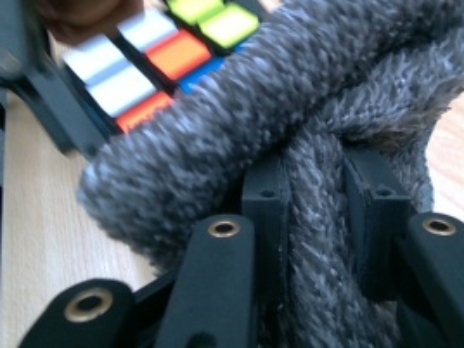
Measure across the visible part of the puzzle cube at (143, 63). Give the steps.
Physical size ≈ 5.5 cm
Endpoints: (88, 98), (238, 4)
Apparent size = √((238 - 88)² + (98 - 4)²) = 177 px
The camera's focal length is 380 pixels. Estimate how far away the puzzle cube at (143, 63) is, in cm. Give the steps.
Depth = focal length · physical size / apparent size = 380 · 5.5 / 177 = 11.8 cm
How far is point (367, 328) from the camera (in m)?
0.075
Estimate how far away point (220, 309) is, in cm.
5.1
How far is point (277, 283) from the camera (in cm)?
7.3
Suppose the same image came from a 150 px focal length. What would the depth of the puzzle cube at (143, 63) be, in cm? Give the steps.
Depth = focal length · physical size / apparent size = 150 · 5.5 / 177 = 4.7 cm
